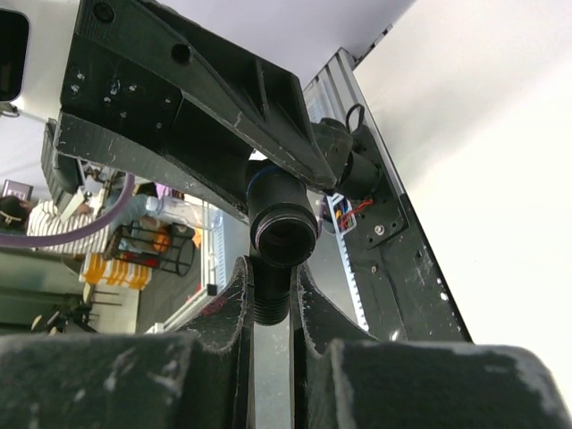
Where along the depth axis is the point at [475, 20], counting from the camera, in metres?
0.44

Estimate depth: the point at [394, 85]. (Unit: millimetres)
532

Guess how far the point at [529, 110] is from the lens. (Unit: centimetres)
36

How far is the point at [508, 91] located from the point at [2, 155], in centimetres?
372

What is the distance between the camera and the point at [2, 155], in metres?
2.95

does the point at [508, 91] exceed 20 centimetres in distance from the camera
yep

